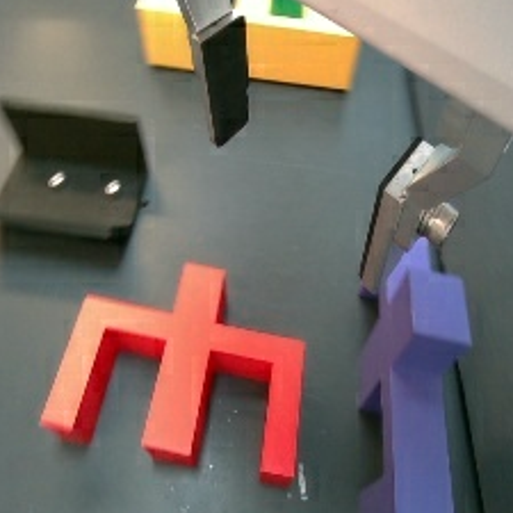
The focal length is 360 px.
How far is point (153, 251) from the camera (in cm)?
30.5
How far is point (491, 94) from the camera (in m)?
0.062
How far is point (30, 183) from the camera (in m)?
0.316
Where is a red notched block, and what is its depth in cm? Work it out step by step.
Location: (192, 343)
Edge pixels: (71, 338), (300, 389)
Size in pixels = sqrt((300 - 71)^2 + (389 - 338)^2) = 235 px
Physical size ≈ 15.5 cm
Distance = focal length * physical size / size in pixels = 360 * 15.5 / 235 = 23.7 cm
